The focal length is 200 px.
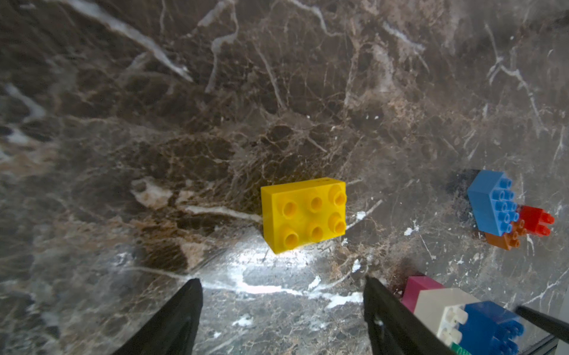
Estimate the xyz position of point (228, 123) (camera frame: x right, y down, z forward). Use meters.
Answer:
(-0.028, -0.027, 0.106)

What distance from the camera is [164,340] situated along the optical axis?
0.066m

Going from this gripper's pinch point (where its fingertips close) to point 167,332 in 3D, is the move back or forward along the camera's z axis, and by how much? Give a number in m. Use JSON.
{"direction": "back", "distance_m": 0.028}

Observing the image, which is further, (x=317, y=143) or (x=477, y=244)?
(x=477, y=244)

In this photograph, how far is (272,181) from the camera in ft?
0.396

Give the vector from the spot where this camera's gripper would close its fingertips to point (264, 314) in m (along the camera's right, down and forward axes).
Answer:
(-0.012, 0.035, 0.037)

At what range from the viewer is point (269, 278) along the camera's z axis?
0.425 ft

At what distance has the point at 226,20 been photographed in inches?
3.89

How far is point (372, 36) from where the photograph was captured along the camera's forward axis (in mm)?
136

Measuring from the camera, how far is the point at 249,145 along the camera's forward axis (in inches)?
4.42

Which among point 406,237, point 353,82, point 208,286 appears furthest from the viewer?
point 406,237

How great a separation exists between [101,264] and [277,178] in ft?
0.307

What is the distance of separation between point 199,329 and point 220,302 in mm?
18

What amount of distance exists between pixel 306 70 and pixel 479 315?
0.217 metres

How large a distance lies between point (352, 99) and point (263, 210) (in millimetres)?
92

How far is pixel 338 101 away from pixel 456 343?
20.6 cm

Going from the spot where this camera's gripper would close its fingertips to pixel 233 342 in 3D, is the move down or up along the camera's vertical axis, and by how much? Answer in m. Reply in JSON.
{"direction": "down", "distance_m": 0.047}

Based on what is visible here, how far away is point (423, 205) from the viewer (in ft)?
0.609

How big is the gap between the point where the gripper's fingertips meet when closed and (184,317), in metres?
0.042

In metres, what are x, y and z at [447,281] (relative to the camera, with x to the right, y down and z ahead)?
(0.187, 0.110, 0.224)

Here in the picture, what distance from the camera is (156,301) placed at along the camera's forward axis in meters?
0.104

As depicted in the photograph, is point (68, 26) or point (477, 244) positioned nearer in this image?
point (68, 26)

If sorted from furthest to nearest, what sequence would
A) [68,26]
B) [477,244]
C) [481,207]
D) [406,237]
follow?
[477,244]
[481,207]
[406,237]
[68,26]

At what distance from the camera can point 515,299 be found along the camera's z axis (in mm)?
322

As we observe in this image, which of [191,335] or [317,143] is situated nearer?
[191,335]

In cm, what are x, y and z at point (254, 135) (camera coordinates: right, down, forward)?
(-1.6, -2.2, 11.2)

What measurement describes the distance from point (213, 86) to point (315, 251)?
0.117 metres
